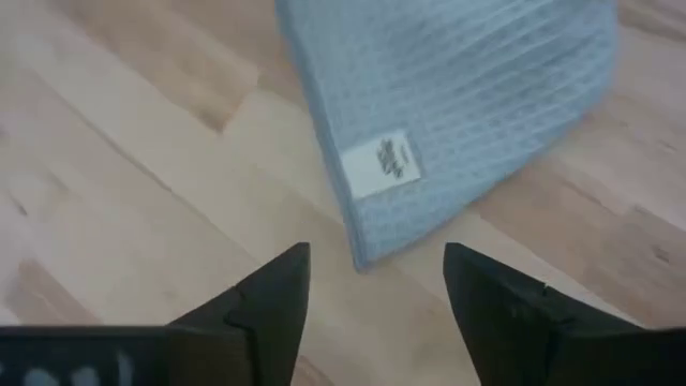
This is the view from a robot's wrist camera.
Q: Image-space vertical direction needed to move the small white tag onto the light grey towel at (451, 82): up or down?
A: up
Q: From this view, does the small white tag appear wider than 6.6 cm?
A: no
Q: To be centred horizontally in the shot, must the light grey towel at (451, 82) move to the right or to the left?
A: left
